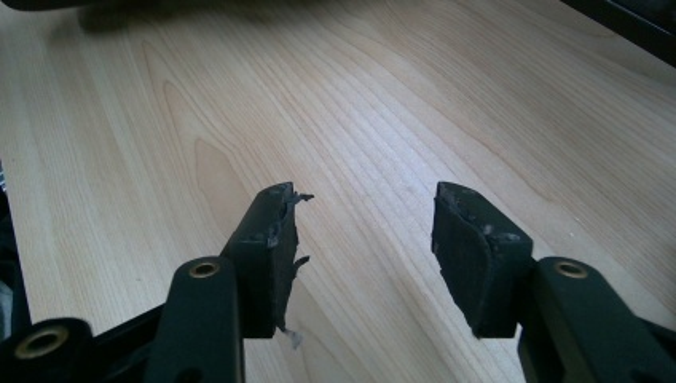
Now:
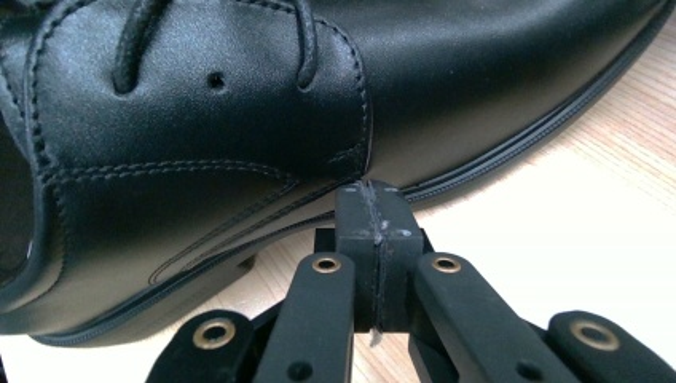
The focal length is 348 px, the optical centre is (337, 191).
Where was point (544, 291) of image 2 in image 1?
hidden
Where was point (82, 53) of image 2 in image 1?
out of view
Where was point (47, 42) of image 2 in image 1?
out of view
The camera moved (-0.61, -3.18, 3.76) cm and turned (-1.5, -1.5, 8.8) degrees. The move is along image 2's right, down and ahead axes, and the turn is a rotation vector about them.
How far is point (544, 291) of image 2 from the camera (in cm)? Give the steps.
Match in image 1: hidden, so can't triangulate
Estimated depth ≈ 12.3 cm
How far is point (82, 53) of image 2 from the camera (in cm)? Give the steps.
Match in image 1: out of view, so can't triangulate
Estimated depth ≈ 6.7 cm
